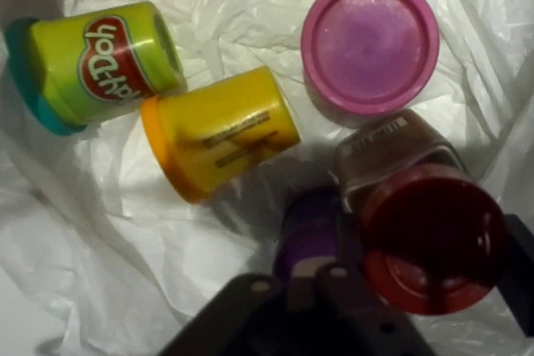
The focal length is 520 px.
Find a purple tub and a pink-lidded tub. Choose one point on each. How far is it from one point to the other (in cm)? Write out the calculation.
Purple tub: at (311, 240), depth ≈ 21.2 cm
Pink-lidded tub: at (372, 46), depth ≈ 19.4 cm
Gap in the image plane ≈ 7.9 cm
Depth gap = 21.2 − 19.4 = 1.8 cm
Distance = √(gap in the image plane² + depth gap²) = √(7.9² + 1.8²) = 8.1 cm
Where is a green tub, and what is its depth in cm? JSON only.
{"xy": [93, 62], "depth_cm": 20.5}
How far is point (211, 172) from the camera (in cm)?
21.7
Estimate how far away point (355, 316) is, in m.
0.100
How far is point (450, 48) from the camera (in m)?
0.232
